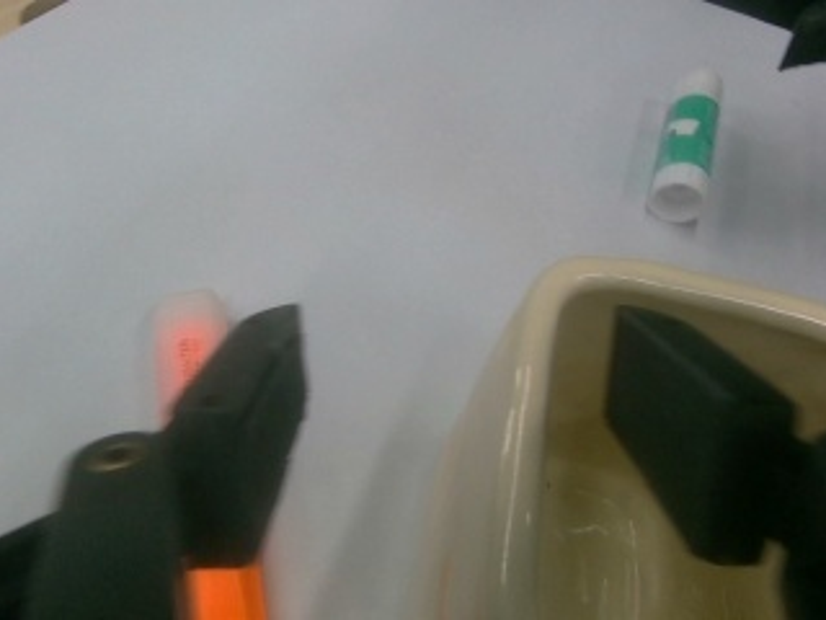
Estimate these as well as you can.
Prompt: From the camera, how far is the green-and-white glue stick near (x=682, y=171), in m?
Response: 0.256

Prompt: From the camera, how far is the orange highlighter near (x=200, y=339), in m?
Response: 0.191

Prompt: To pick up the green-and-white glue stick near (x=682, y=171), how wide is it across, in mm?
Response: 23

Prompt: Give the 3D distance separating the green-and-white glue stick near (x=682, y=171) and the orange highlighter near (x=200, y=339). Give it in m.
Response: 0.221

